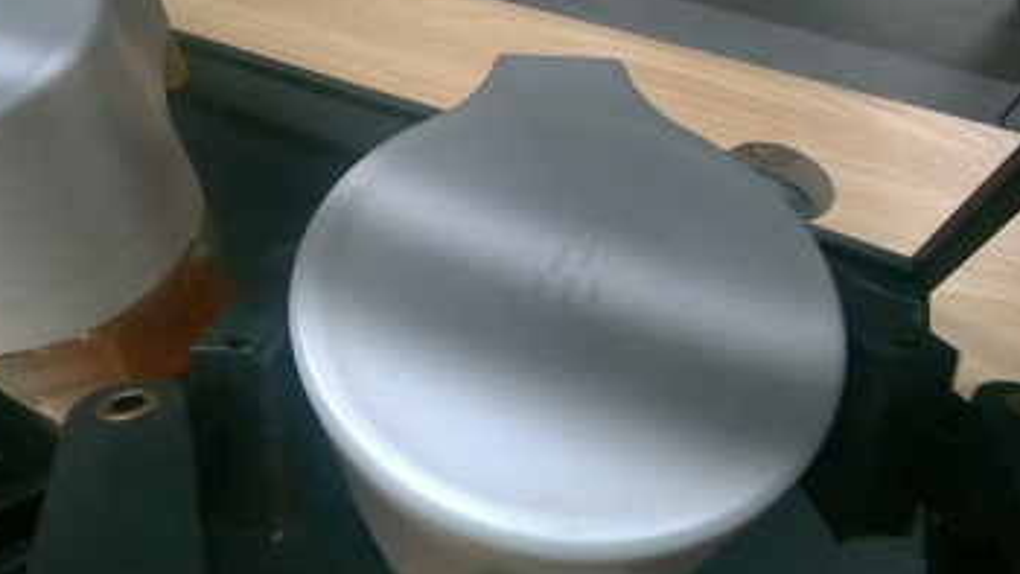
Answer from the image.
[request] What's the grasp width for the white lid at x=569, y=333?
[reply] Around 6 cm, I'd say.
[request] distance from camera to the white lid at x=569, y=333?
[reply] 7 cm, roughly.
